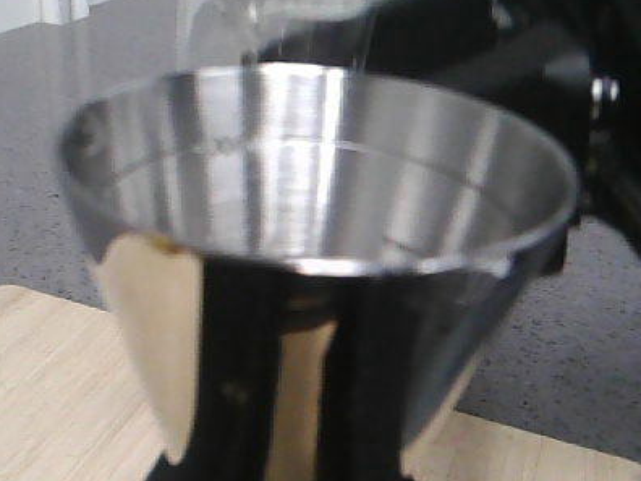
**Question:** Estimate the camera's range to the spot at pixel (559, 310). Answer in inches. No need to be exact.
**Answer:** 16

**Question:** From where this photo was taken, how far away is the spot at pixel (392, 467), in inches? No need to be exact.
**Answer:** 3

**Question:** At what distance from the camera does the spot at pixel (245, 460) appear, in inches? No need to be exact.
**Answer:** 3

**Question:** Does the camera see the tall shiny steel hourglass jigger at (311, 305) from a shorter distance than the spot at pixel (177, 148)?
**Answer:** Yes.

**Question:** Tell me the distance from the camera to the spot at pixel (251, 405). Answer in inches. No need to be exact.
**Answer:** 3

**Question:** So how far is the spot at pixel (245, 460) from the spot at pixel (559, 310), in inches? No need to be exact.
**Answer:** 14

